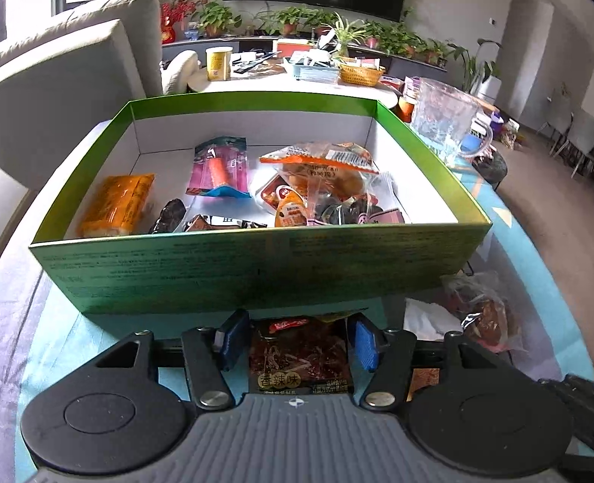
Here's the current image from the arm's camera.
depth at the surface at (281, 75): 871 millimeters.
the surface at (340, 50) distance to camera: 1017 millimeters.
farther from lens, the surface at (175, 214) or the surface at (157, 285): The surface at (175, 214).
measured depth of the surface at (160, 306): 149 millimeters.
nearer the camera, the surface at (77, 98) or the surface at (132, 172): The surface at (132, 172).
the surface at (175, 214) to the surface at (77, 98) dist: 485 millimeters.
